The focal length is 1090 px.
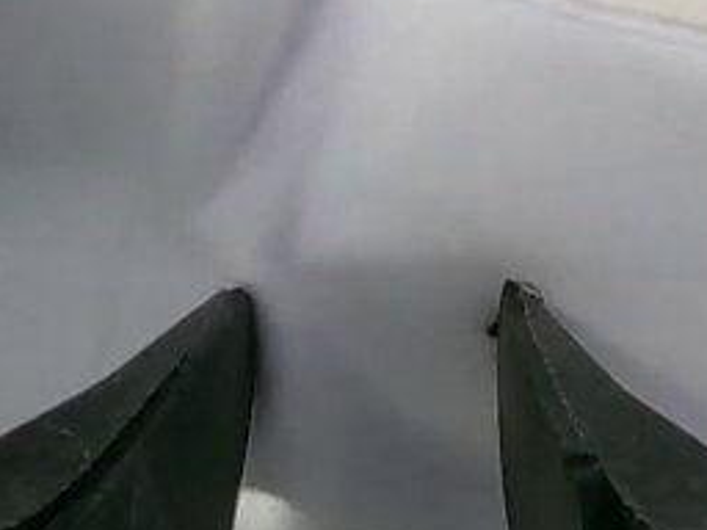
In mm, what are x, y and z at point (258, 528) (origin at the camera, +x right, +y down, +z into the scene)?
(-14, 39, 166)

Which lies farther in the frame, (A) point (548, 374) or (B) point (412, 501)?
(B) point (412, 501)

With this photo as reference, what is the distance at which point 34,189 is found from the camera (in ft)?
0.561

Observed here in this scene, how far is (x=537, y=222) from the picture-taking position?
0.490 feet

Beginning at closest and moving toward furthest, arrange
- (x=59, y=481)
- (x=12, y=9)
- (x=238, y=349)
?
(x=59, y=481)
(x=238, y=349)
(x=12, y=9)

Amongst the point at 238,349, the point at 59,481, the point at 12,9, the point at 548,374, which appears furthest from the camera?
the point at 12,9

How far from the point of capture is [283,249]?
0.158m

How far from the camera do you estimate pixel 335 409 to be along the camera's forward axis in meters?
0.160

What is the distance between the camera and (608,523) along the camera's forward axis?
3.00 inches

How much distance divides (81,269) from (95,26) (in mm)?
37

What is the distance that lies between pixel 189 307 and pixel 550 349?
65 millimetres

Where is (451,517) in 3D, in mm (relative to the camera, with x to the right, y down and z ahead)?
(14, 36, 157)

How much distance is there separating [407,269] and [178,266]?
1.40 inches

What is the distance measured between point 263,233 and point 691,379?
63mm

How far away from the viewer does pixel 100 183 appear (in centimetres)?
16.8

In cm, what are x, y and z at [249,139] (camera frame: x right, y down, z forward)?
(-1.5, -1.9, 16.0)

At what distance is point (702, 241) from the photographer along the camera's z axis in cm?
14.4

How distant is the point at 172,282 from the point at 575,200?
0.201 ft

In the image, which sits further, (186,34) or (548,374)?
(186,34)

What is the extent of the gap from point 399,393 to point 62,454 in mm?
71

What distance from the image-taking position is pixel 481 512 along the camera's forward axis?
15.6 centimetres

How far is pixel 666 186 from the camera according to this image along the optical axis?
145 millimetres

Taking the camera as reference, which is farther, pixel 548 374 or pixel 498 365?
pixel 498 365
